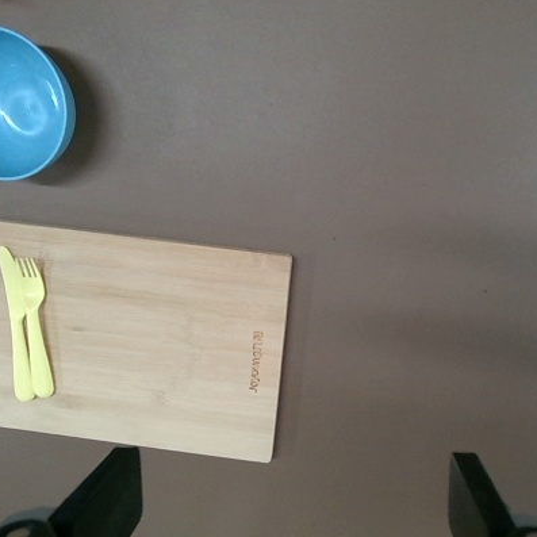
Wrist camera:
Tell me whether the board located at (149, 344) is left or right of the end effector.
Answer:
left
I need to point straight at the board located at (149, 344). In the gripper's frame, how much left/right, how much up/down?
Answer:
7.2 inches left; 1.5 inches down
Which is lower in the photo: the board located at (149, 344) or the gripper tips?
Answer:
the gripper tips
